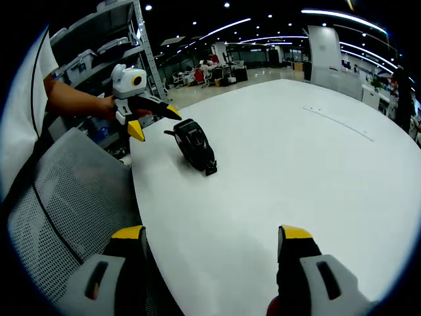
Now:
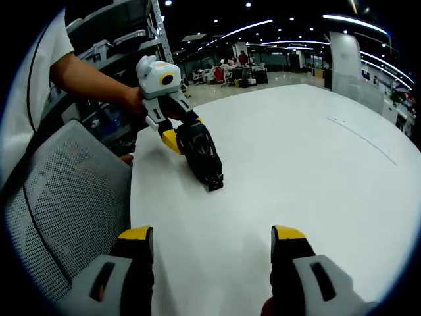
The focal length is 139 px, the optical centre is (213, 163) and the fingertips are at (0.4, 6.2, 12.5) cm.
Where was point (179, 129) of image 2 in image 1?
[176, 127]
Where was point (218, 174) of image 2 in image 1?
[211, 161]
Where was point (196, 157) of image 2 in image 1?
[193, 148]
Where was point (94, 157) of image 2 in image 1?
[96, 160]
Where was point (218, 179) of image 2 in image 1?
[213, 165]
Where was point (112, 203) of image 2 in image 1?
[119, 201]
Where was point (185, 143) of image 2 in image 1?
[183, 137]
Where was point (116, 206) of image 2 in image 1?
[123, 203]
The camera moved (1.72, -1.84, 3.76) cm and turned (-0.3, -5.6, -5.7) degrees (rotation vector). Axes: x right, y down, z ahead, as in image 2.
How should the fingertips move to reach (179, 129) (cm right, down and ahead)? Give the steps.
Match in image 1: (176, 127)
Lens distortion: small
Corrected for the turn = (176, 127) rotated by (0.3, 5.6, 5.7) degrees = (194, 124)
Disparity in x = 194 - 179 = 15 px
Pixels from centre = 194 - 213 = -19 px
Depth = (focal length * move right - pixels from centre * move ahead) / disparity = (139 * 1.72 - (-19) * 3.76) / 15 = (239.08 - (-71.44)) / 15 = 310.52 / 15 = 20.7 cm
Right of the camera ~ -5.2 cm
Down from the camera ~ -5.2 cm
Offset = (right, down, depth) - fingertips = (-5.2, -5.2, 20.7) - (0.4, 6.2, 12.5) = (-5.6, -11.4, 8.2) cm
Between the fingers? no
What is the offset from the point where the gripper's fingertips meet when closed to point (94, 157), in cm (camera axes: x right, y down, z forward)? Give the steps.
Match in image 1: (96, 160)
Lens distortion: too large to triangulate
Depth by eye ~ 20.4 cm
Right of the camera ~ -23.8 cm
Down from the camera ~ -1.2 cm
Offset = (right, down, depth) - fingertips = (-23.8, -1.2, 20.4) - (0.4, 6.2, 12.5) = (-24.2, -7.4, 7.9) cm
Between the fingers? no
